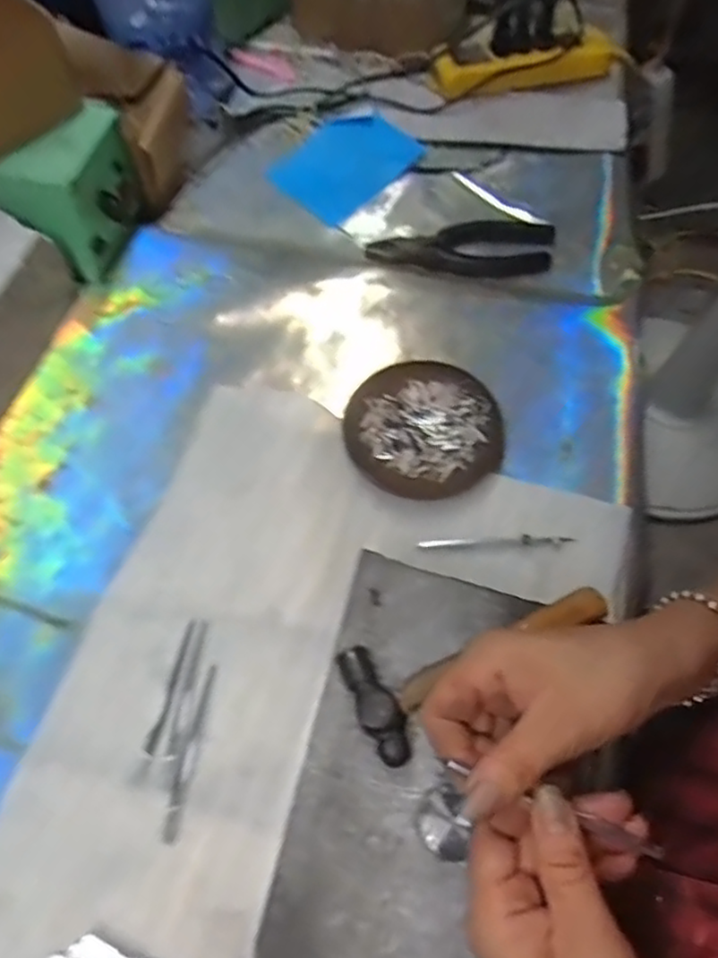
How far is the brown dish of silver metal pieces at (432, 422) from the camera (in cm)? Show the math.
Edges: (342, 430), (505, 430)
Physical size across the view: about 12.0 cm
Apparent size = 505 - 342 = 163 px
Focal length: about 700 px
Depth = focal length * physical size / apparent size = 700 * 12.0 / 163 = 51.5 cm
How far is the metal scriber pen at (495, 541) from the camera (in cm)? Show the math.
Edges: (416, 544), (574, 539)
Physical size across the view: about 10.9 cm
Apparent size = sqrt((574 - 416)^2 + (544 - 539)^2) = 158 px
Depth = focal length * physical size / apparent size = 700 * 10.9 / 158 = 48.3 cm
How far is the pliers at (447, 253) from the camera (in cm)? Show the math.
Edges: (365, 246), (550, 246)
Physical size across the view: about 16.1 cm
Apparent size = 550 - 365 = 185 px
Depth = focal length * physical size / apparent size = 700 * 16.1 / 185 = 60.9 cm
